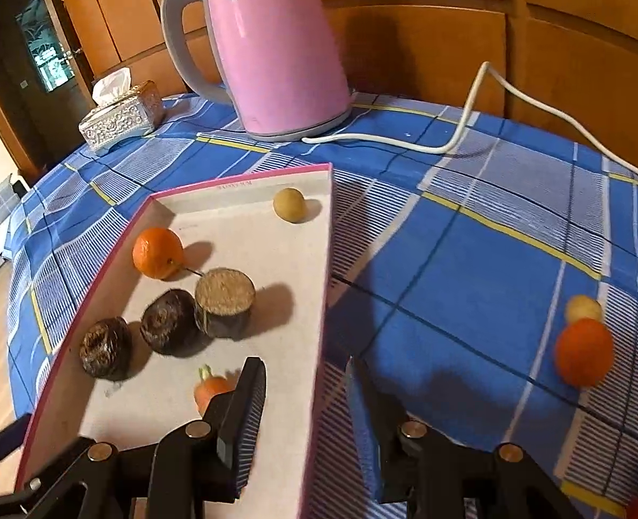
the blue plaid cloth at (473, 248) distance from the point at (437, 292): 51 mm.
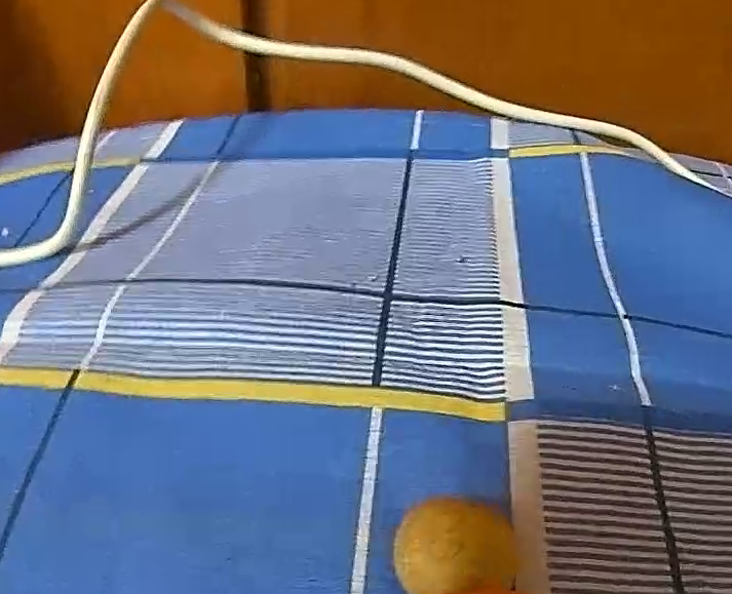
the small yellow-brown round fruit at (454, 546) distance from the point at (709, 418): 102 mm.
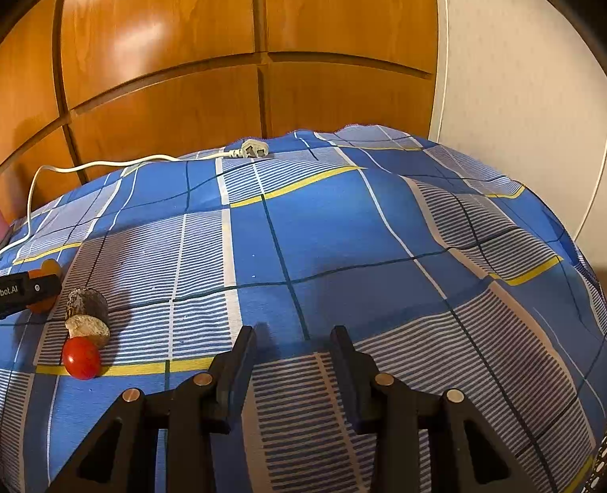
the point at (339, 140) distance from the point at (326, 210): 246 mm.
